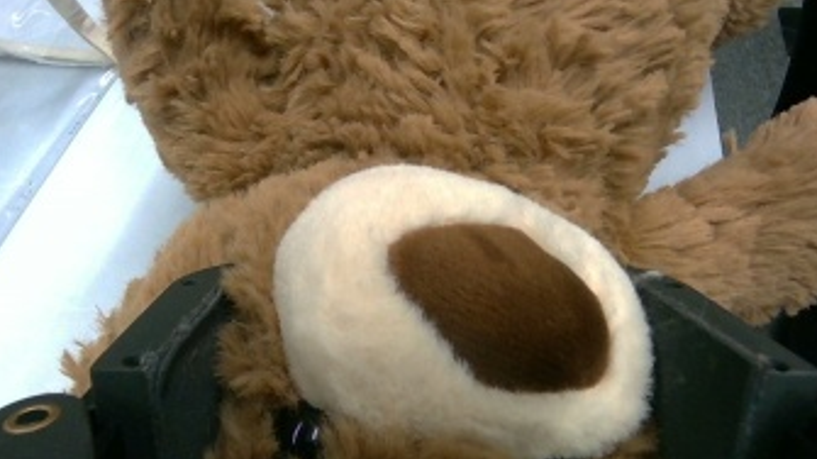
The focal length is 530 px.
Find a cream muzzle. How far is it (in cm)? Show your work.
Location: (352, 328)
Opposite edges: (276, 265), (649, 359)
Size in the image = √((649 − 276)² + (359 − 265)²) = 385 px
True size ≈ 6.2 cm
Depth = focal length × true size / size in the image = 530 × 6.2 / 385 = 8.5 cm
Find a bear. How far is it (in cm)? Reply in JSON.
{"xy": [445, 81], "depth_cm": 12.6}
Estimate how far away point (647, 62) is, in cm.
12.5
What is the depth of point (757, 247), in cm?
12.1
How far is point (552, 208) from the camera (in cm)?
12.1
